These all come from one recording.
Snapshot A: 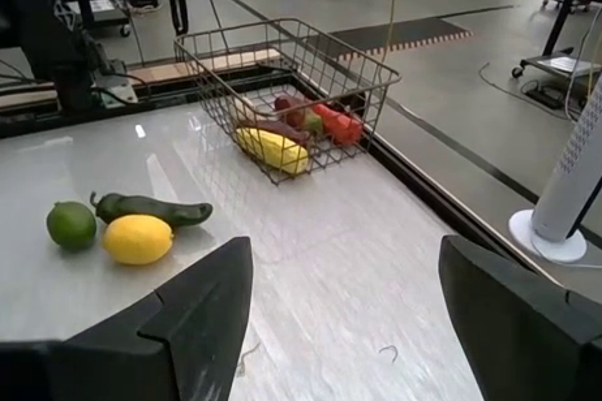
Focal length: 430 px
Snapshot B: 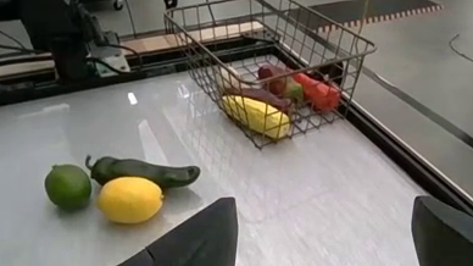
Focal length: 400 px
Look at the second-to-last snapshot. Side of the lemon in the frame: left.
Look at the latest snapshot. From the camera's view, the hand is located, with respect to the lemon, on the right.
